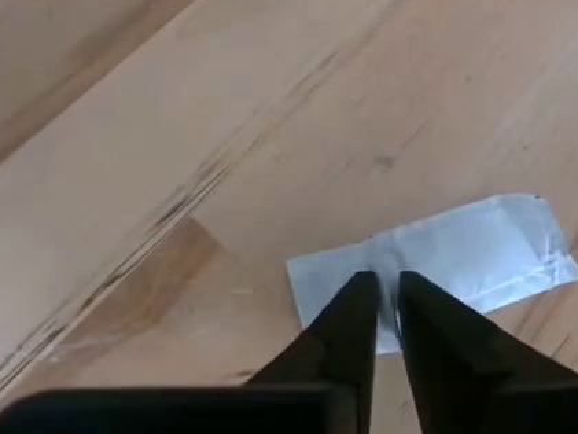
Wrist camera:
i need the depth for pixel (477, 300)
Report lengths in metres. A rough figure will do. Reply in plain English. About 0.09 metres.
Tell me the distance from the viewpoint to pixel (293, 331). Report lengths in metres. A rough figure will do. Reply in plain English. About 0.09 metres from the camera.
I'd like the distance from the camera to pixel (103, 195). Report lengths in metres. A rough figure will do. Reply in plain English. I'd estimate 0.10 metres.
